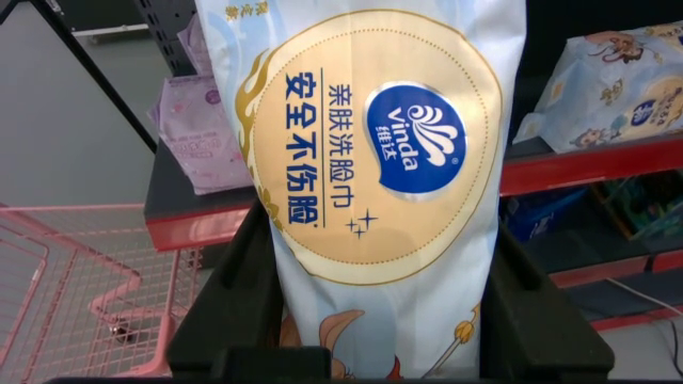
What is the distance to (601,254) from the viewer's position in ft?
2.52

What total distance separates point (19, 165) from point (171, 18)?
182.4 cm

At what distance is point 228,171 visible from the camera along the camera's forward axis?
339mm

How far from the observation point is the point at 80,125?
1.89 meters

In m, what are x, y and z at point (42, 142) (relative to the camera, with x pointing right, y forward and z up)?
(-1.540, 1.830, 0.287)

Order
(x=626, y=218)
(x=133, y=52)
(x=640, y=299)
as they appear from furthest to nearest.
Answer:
(x=133, y=52) > (x=640, y=299) > (x=626, y=218)

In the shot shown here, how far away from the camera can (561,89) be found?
37.4 cm

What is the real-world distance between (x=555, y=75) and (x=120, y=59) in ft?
8.29

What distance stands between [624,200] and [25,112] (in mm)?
2704

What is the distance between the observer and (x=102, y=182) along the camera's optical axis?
5.405ft

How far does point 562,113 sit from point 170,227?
0.44 meters

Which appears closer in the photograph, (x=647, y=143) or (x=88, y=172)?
(x=647, y=143)

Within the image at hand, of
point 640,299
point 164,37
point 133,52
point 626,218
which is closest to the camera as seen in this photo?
point 164,37

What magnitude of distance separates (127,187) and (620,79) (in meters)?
1.79

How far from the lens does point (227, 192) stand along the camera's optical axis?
384 millimetres

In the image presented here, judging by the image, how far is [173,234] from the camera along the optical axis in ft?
1.25

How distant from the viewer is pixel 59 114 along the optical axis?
6.374 ft

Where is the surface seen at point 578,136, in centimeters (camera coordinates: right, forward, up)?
(25.8, 38.3, 6.7)

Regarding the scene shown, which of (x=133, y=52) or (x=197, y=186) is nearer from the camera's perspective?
(x=197, y=186)

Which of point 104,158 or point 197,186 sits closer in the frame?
point 197,186

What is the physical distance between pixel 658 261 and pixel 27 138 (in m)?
2.61

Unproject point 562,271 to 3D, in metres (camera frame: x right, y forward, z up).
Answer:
(0.470, 0.747, -0.156)

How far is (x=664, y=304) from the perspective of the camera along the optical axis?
1.06m
